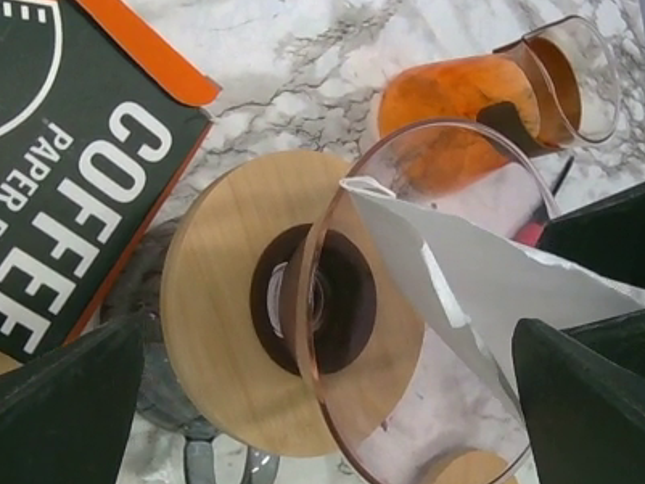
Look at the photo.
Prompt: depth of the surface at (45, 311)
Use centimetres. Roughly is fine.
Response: about 24 centimetres

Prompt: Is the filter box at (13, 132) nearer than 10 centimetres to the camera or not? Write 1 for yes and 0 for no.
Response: 0

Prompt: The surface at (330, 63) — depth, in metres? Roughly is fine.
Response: about 0.40 metres

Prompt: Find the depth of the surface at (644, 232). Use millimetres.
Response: about 193 millimetres

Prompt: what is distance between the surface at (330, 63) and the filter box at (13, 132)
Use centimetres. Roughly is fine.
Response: about 22 centimetres

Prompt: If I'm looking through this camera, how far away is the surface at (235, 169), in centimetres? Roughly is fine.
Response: about 23 centimetres

